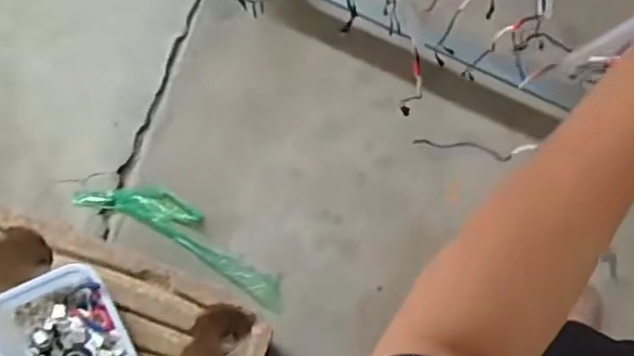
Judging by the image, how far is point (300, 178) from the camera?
143.7cm

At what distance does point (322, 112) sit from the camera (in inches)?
55.84

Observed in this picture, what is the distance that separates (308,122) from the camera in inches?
56.09

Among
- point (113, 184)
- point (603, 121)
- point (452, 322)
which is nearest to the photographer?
point (603, 121)

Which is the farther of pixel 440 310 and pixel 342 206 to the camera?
pixel 342 206

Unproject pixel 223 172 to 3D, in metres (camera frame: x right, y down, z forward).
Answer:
(-0.207, -0.011, 1.448)

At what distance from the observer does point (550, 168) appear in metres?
0.34

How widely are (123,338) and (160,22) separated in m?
0.77

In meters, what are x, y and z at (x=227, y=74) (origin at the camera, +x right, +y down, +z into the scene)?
(-0.193, -0.224, 1.433)

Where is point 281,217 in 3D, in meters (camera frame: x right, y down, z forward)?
(-0.077, 0.089, 1.437)

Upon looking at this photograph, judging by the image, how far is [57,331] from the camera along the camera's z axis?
1.33m

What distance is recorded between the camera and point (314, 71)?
55.16 inches

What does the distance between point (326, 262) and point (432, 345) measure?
1.07 meters

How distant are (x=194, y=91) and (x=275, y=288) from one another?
469 mm

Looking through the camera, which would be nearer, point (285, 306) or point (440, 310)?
point (440, 310)

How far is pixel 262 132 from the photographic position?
1.44 meters

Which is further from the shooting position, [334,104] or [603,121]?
[334,104]

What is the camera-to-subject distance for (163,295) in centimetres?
130.9

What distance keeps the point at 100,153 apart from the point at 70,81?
16.8 centimetres

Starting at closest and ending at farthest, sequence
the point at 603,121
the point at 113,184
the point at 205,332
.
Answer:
1. the point at 603,121
2. the point at 205,332
3. the point at 113,184

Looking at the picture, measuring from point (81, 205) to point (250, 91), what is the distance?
1.436 feet

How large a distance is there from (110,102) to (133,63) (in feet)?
0.36

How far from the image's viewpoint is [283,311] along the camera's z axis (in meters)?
1.40
